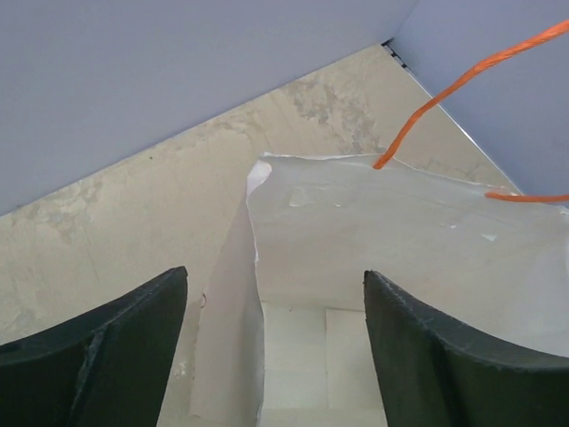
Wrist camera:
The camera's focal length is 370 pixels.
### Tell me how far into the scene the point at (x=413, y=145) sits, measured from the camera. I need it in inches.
22.8 in or so.

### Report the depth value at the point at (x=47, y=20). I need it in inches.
10.0 in.

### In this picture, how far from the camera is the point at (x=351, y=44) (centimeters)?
60.2 cm, roughly.

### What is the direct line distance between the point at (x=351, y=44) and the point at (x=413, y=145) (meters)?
0.197 m or so.

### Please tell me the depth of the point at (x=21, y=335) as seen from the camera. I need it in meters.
About 0.333 m.

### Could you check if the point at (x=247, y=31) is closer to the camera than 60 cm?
yes

